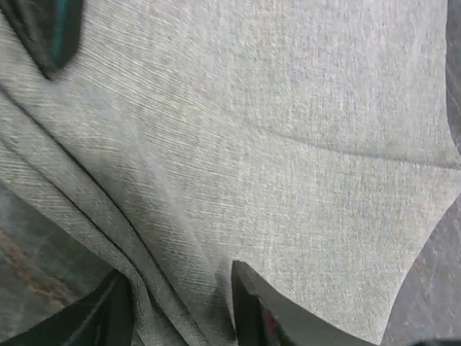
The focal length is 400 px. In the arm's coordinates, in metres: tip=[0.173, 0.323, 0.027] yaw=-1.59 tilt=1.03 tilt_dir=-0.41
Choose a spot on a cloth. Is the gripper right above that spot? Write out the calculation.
Cloth: pixel (246, 113)
Where the gripper would land: (183, 271)
Error right in the image ≈ 0.040 m
Error up in the image ≈ 0.069 m
Image right, in the arm's axes = (cos(yaw), sin(yaw)) = (cos(-1.59), sin(-1.59)) = (-0.019, -1.000)
Image up, in the arm's axes = (-sin(yaw), cos(yaw)) = (1.000, -0.019)
Move = error right × image right + error up × image up = 0.040 × (-0.019, -1.000) + 0.069 × (1.000, -0.019) = (0.068, -0.041) m
Target = tip + move = (0.173, 0.323) + (0.068, -0.041) = (0.241, 0.282) m
Length of the move = √(0.068² + (-0.041)²) = 0.079 m
Lined up (within 0.02 m)? 0.079 ≥ 0.02, so no
